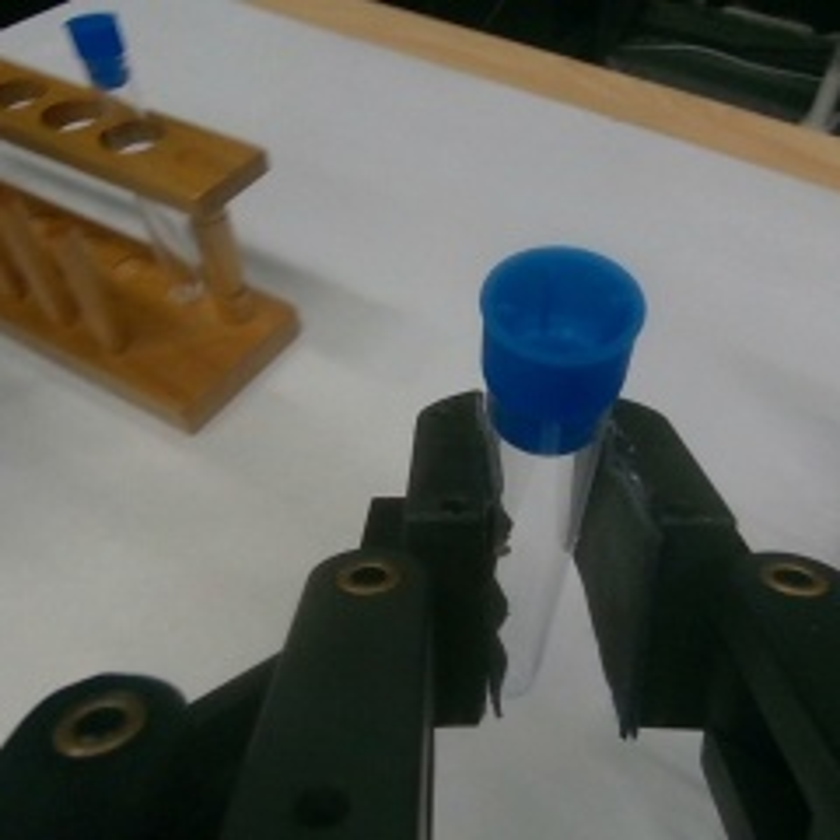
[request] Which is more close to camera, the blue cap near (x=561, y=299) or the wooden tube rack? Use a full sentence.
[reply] Out of the blue cap near (x=561, y=299) and the wooden tube rack, closest to the camera is the blue cap.
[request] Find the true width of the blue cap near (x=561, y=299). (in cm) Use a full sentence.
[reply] To fit around the blue cap near (x=561, y=299), the fingers should spread 1.2 centimetres.
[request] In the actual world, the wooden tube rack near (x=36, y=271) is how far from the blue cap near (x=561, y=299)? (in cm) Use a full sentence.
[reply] The Euclidean distance from the wooden tube rack near (x=36, y=271) to the blue cap near (x=561, y=299) measures 27.5 centimetres.
